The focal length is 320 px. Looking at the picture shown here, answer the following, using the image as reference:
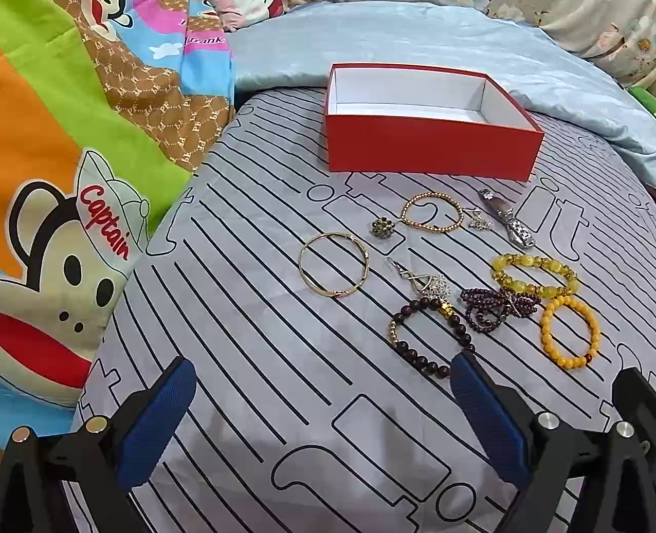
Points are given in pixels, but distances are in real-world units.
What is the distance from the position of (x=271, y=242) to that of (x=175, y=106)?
32.3 cm

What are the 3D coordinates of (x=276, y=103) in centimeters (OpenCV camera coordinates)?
(-7.7, -24.7, 43.0)

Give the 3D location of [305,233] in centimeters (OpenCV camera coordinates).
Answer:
(-1.9, -2.8, 26.5)

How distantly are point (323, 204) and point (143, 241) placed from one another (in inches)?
7.67

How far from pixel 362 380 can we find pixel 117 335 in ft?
0.629

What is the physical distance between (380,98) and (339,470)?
44.3 cm

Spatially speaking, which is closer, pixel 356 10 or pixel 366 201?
pixel 366 201

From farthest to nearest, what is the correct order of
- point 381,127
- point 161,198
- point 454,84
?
point 454,84
point 161,198
point 381,127

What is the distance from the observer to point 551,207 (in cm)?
27.2

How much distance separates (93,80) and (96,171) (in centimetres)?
14.6

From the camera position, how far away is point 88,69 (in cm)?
22.8

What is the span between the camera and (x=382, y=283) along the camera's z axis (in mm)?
233

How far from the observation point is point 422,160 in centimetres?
29.4

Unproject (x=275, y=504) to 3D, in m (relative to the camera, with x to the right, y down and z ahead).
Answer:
(-0.029, 0.137, 0.143)

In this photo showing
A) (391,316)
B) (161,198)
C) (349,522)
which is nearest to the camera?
(349,522)

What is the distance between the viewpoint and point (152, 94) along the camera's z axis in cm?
34.8

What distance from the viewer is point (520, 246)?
245mm

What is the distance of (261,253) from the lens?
0.831 feet

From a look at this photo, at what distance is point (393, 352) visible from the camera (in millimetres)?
200

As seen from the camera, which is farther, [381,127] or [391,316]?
[381,127]

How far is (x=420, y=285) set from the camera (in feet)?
0.756

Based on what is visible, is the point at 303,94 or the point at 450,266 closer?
the point at 450,266

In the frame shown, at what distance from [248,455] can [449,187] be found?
0.286 metres
